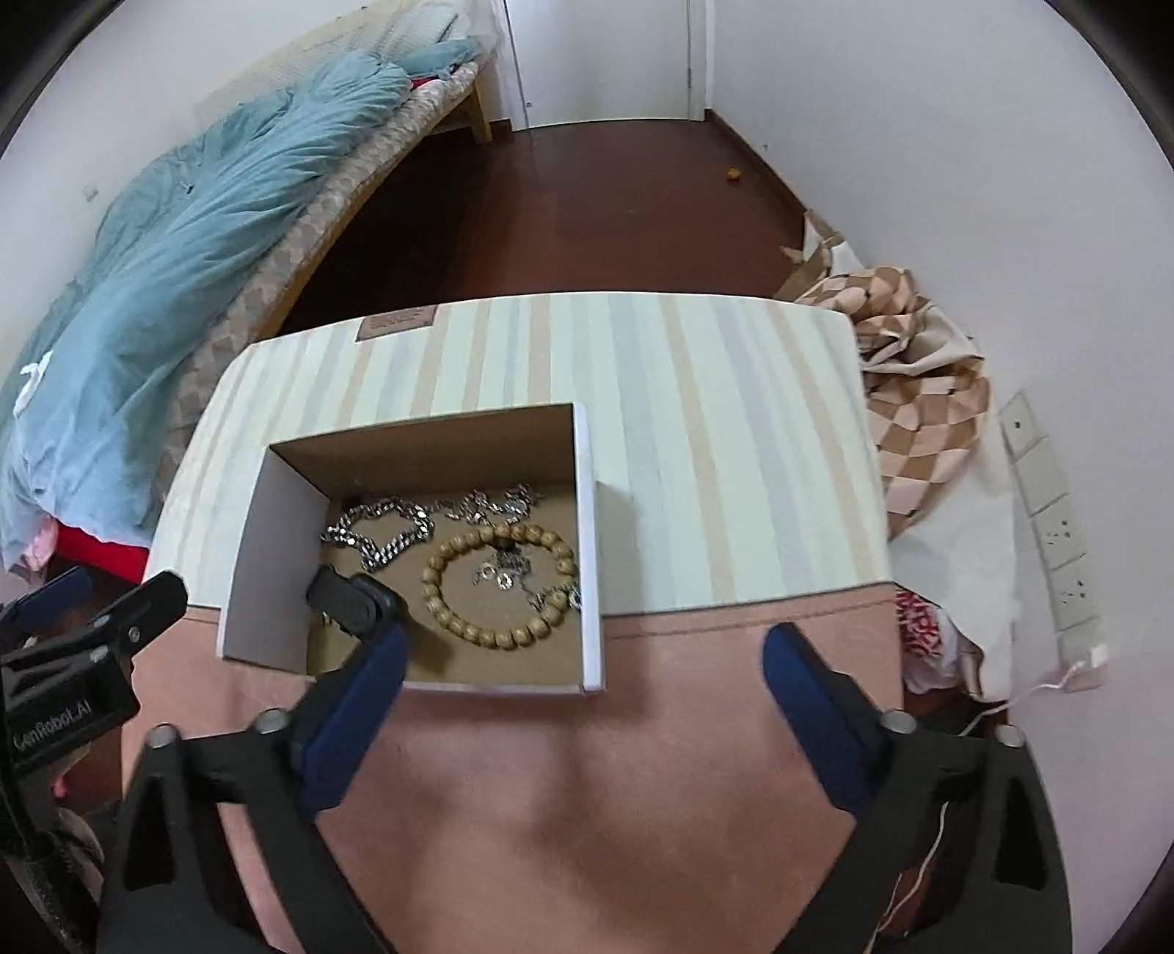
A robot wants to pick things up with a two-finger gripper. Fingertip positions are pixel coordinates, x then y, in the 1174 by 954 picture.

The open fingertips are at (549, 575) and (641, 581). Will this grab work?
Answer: Yes

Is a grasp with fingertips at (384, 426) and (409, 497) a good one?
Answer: Yes

